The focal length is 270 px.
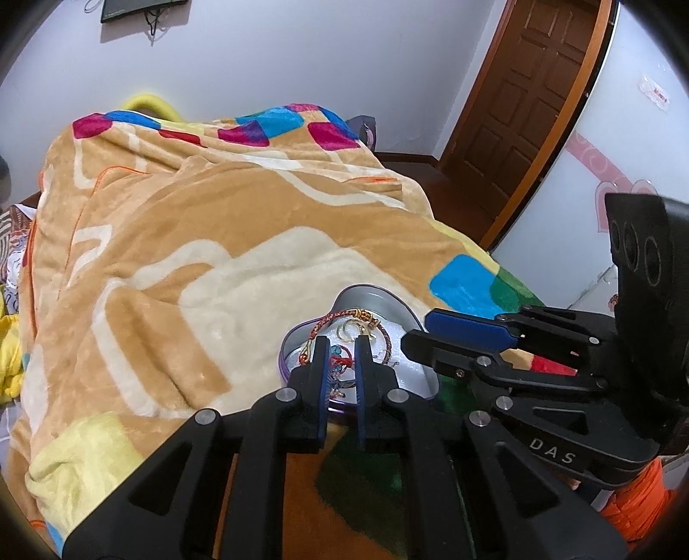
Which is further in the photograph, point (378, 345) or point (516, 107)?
point (516, 107)

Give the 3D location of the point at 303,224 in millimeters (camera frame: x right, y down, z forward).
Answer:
(-41, -53, 256)

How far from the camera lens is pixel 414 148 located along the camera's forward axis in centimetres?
186.3

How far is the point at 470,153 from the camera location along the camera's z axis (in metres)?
1.683

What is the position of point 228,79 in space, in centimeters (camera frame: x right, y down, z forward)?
(-53.6, -91.4, 87.9)

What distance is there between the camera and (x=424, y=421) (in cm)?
6.6

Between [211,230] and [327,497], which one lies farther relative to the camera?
[211,230]

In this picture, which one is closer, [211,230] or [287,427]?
[287,427]

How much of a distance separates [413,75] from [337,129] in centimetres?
124.7

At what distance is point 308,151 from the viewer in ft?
1.804

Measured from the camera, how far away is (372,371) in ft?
0.308

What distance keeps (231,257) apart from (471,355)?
0.196 meters

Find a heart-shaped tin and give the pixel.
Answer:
(420, 321)

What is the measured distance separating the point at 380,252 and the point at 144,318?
0.735 ft

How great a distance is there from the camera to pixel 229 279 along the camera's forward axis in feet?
0.671

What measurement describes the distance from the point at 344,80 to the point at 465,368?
1.548 metres

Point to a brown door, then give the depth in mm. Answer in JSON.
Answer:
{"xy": [530, 108], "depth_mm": 1131}

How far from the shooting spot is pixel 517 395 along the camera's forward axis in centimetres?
8.2

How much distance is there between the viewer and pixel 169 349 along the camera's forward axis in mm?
151
